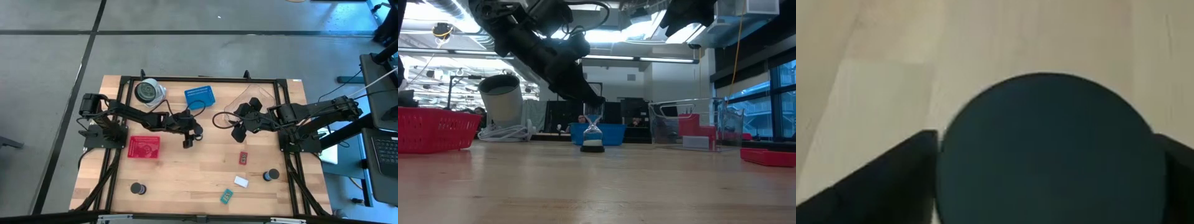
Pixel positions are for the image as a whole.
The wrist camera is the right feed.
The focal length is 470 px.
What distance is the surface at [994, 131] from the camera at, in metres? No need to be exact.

Approximately 0.09m

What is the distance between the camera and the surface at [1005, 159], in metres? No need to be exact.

Approximately 0.09m

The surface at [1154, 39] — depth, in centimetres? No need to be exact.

Approximately 23cm

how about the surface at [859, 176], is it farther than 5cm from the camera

Yes

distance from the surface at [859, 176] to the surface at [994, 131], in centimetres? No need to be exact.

Approximately 3cm

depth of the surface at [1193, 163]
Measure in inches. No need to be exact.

Approximately 3in

